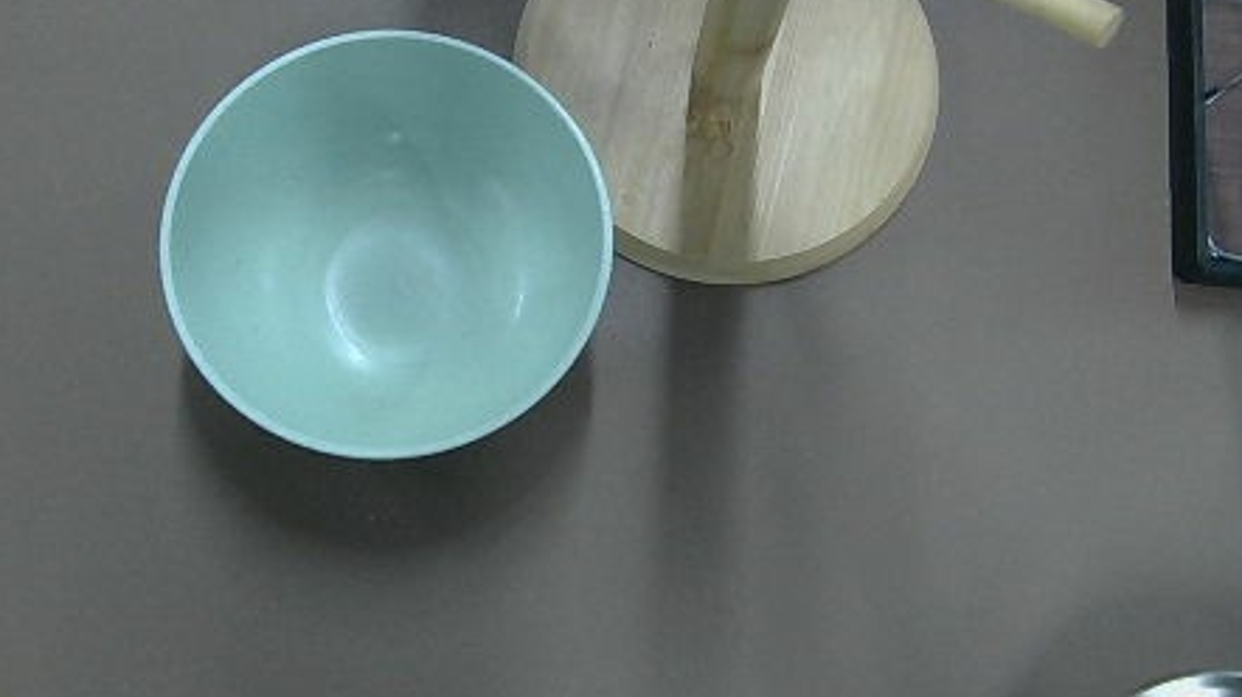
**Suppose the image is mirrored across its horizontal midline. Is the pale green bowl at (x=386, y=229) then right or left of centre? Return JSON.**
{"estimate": "left"}

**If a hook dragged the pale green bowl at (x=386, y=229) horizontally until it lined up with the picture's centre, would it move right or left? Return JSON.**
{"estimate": "right"}

